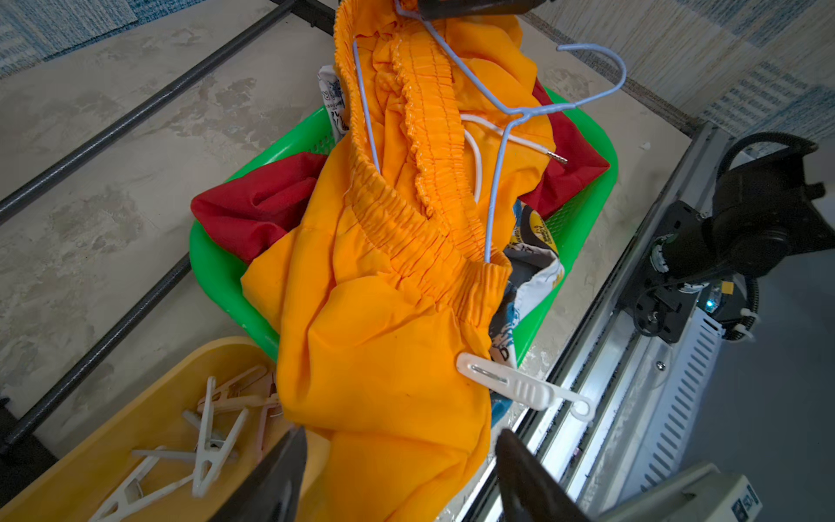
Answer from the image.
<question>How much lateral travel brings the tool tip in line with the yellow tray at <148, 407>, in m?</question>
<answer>0.186 m to the left</answer>
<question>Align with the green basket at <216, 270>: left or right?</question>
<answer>left</answer>
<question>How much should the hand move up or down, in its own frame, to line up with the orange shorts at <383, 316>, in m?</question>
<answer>0.024 m down</answer>
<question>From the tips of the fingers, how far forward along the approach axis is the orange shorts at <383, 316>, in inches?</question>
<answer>3.1 in</answer>
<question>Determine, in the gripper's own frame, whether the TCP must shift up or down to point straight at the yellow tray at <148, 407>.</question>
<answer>down</answer>
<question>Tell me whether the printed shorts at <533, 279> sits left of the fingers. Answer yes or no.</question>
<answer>no</answer>
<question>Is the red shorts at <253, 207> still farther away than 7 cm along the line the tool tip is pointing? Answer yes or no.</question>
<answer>yes</answer>
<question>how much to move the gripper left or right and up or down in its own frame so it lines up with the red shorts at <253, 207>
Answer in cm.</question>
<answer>10.8 cm to the left; 2.0 cm up</answer>
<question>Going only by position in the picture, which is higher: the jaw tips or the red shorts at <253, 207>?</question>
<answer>the red shorts at <253, 207></answer>
